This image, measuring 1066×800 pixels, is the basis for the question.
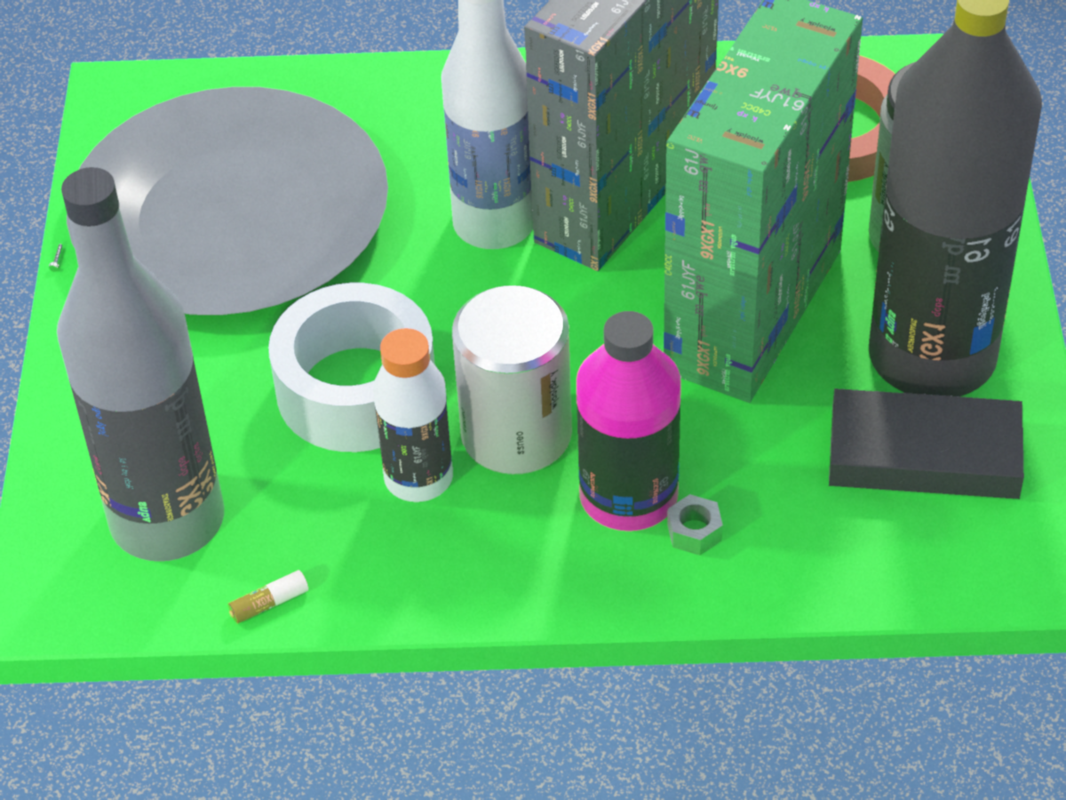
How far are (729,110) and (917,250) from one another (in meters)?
0.150

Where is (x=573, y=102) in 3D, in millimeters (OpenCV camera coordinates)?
(27, -196, 1607)

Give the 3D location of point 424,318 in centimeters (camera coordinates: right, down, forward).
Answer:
(-7.3, -5.4, 162.9)

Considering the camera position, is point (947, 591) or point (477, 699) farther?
point (477, 699)

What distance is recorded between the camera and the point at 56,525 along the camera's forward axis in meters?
1.586

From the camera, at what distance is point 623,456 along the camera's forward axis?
1511mm

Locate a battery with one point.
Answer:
[267,596]

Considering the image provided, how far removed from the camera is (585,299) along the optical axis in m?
1.701

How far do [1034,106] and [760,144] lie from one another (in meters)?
0.166

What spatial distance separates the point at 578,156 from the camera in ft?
5.387

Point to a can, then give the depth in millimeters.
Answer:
(513, 379), 1524 millimeters

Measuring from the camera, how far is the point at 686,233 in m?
1.542

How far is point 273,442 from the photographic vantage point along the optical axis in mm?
1626

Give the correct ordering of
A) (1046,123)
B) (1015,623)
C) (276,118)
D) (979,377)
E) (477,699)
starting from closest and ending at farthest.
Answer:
1. (1015,623)
2. (979,377)
3. (276,118)
4. (477,699)
5. (1046,123)

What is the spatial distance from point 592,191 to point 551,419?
7.16 inches

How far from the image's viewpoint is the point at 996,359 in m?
1.638

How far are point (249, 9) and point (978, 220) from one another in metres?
1.870

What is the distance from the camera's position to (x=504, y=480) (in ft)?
5.246

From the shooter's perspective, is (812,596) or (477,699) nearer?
(812,596)
